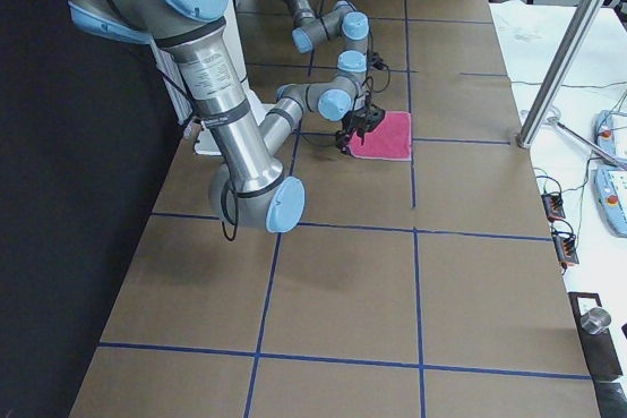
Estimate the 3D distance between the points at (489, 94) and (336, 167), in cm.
71.4
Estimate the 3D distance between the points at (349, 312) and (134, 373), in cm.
54.3
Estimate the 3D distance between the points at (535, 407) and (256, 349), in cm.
67.0
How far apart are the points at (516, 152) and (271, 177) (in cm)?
97.6
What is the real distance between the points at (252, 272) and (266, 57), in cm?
104.6
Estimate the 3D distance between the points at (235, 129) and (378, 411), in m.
0.683
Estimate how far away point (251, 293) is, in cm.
111.6
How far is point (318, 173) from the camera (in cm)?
136.3
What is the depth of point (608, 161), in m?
1.512
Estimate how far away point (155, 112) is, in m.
1.441
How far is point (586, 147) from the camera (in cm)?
158.1
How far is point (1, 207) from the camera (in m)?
0.800
